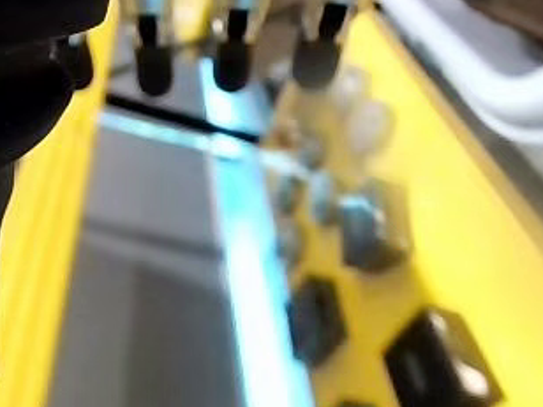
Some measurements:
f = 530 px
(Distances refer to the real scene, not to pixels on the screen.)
How far apart, point to point, are the spot at pixel (97, 13) and the spot at pixel (385, 393)?
Answer: 538 millimeters
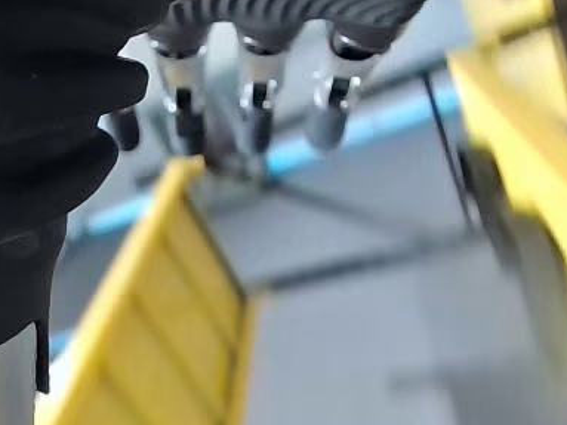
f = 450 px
How far apart, point to point, are the spot at pixel (267, 8) and the spot at pixel (19, 286)?
Answer: 76 millimeters
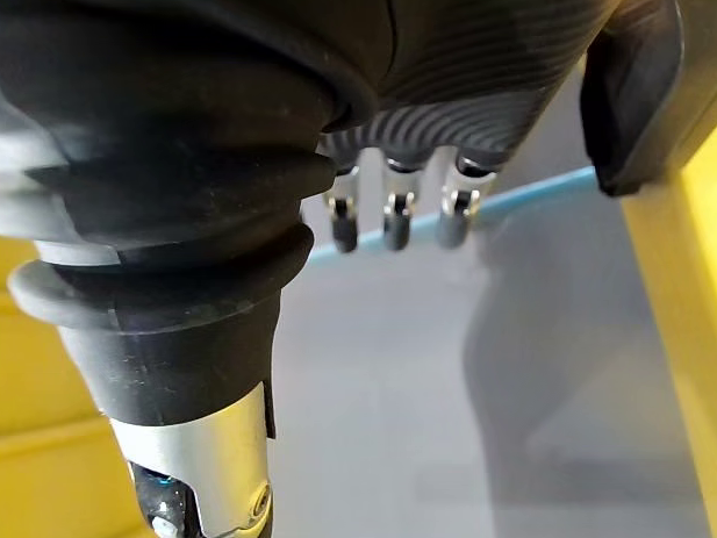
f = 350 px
How far apart, point to point, are the spot at pixel (444, 30) and the spot at pixel (284, 237)?
Answer: 50 millimeters
